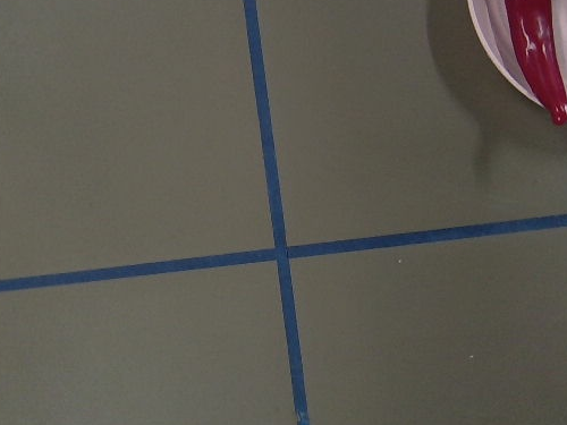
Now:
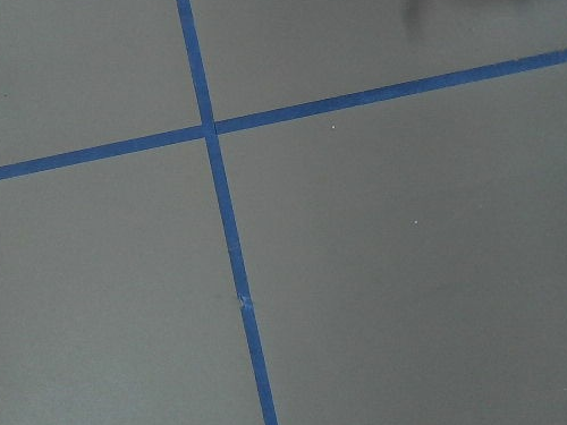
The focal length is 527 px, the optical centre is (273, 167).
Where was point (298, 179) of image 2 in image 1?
[362, 307]
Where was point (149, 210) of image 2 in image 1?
[218, 323]
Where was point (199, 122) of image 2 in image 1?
[272, 246]
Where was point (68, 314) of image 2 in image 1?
[133, 414]
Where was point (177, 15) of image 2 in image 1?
[261, 144]
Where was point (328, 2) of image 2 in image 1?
[403, 145]
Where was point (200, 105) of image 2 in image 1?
[275, 230]
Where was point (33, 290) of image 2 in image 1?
[102, 389]
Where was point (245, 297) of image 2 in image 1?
[302, 413]
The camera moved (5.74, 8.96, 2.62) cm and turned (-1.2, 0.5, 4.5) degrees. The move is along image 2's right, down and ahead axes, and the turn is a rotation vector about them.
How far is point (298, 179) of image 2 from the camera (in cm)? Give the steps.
Same point in image 1: (362, 307)
Lens distortion: small
Without the rotation = (362, 307) rotated by (1.2, -0.5, -4.5) degrees = (367, 288)
Shift in y = 288 - 179 = 109 px
Pixels from centre = 288 - 167 = 121 px
Depth = (focal length * move down - pixels from centre * move ahead) / shift = (527 * 8.96 - 121 * 2.62) / 109 = (4721.92 - 317.02) / 109 = 4404.9 / 109 = 40.4 cm
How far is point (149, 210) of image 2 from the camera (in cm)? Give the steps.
Same point in image 1: (218, 323)
Lens distortion: small
Without the rotation = (218, 323) rotated by (1.2, -0.5, -4.5) degrees = (226, 315)
Shift in y = 315 - 210 = 105 px
Pixels from centre = 315 - 167 = 148 px
Depth = (focal length * move down - pixels from centre * move ahead) / shift = (527 * 8.96 - 148 * 2.62) / 105 = (4721.92 - 387.76) / 105 = 4334.16 / 105 = 41.3 cm
